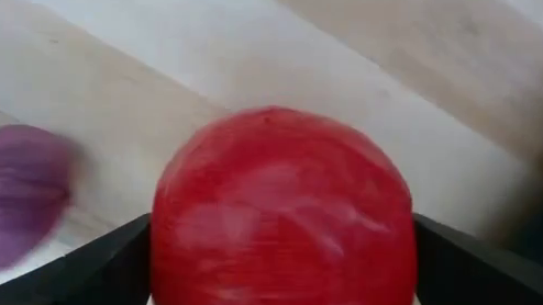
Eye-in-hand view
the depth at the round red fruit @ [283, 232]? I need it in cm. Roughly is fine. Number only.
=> 8
